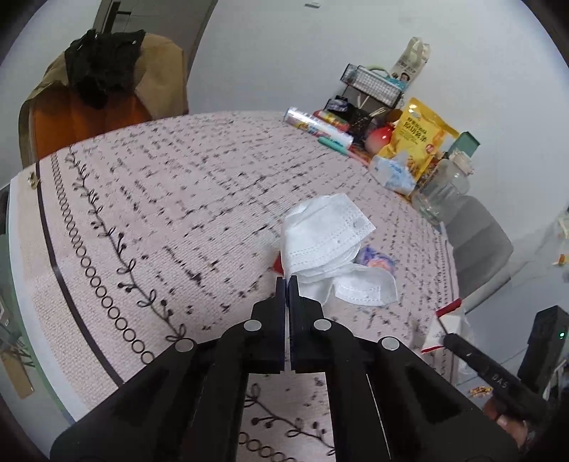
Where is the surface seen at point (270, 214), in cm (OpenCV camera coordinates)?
(-1.8, -1.6, 26.9)

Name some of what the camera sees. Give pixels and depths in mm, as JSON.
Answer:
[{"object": "white face mask", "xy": [322, 238], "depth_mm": 146}, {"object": "tablecloth", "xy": [160, 199], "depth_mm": 212}]

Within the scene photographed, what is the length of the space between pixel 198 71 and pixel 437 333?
1.900 metres

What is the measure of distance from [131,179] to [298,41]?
3.894ft

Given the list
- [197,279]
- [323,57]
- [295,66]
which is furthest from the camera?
[295,66]

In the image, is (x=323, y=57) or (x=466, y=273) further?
(x=323, y=57)

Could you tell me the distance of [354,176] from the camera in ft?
1.586

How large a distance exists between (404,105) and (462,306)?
92.5 centimetres

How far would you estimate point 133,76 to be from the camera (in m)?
0.379

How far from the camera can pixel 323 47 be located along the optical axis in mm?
826

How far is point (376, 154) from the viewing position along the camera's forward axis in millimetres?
691

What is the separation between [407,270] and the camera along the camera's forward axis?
314 millimetres

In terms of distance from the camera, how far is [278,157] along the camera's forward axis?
38.8 cm

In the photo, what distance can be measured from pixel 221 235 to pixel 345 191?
0.275 meters

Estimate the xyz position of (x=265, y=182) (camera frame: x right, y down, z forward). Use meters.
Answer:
(-0.027, -0.065, 0.311)

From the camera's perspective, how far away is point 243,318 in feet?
0.544

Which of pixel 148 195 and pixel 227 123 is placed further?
pixel 227 123

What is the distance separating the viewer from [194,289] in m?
0.165
